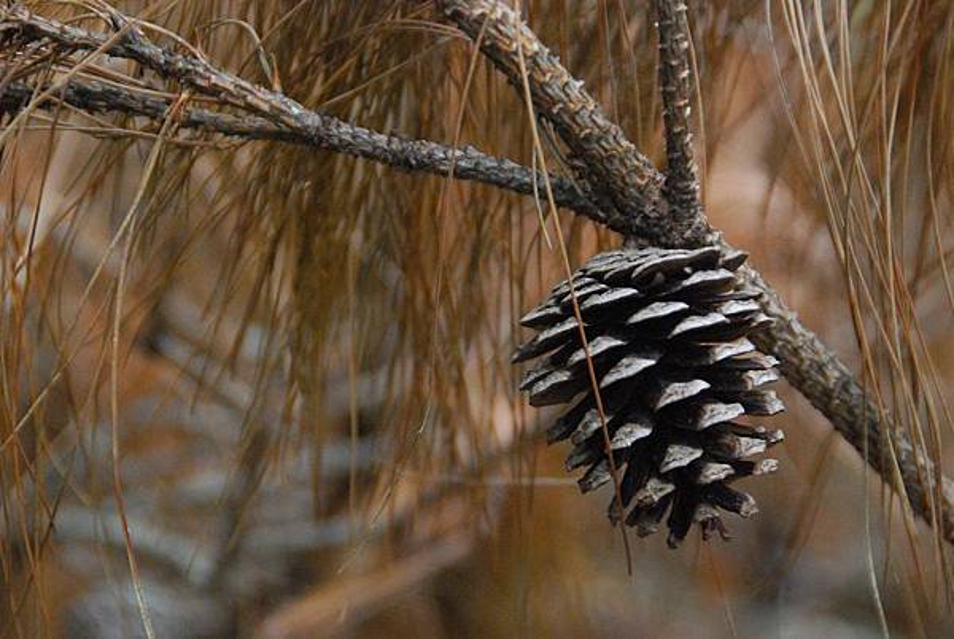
Distance of the hanging pine cone near (657, 383) from the lens in millimeters? Leave out the unit.
=> 479
How far away from the viewer does the surface at (622, 193) sit in millimeters? Leave out the unit.
=> 494
What is the depth value of the surface at (549, 13) in millimeters? Leave out the unit.
=> 619
Work out how far the surface at (635, 412) is from the camera's viewpoint. (Unit: millimeters) Leave out the unit.
=> 483
